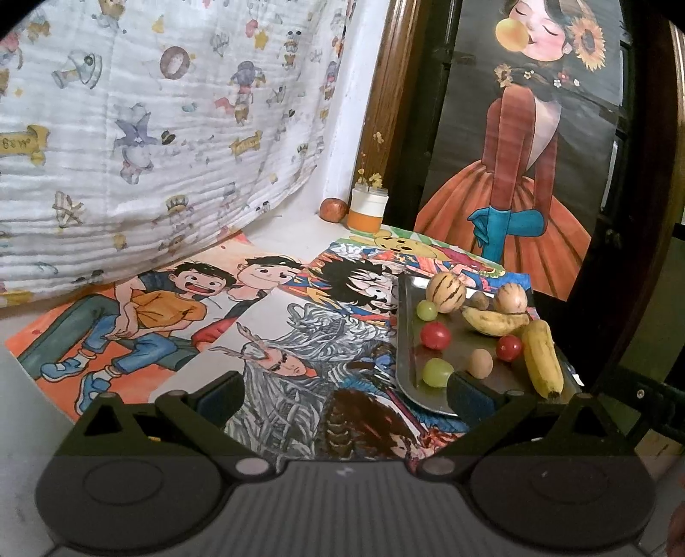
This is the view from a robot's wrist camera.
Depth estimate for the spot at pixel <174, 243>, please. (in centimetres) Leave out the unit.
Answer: 31.1
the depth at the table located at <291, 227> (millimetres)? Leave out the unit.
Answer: 633
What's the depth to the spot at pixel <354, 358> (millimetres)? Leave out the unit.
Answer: 269
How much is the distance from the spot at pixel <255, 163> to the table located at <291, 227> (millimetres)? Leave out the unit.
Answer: 230
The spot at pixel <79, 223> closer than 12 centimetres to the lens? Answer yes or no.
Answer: No.
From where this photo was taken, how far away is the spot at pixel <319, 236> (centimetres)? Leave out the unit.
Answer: 61.2
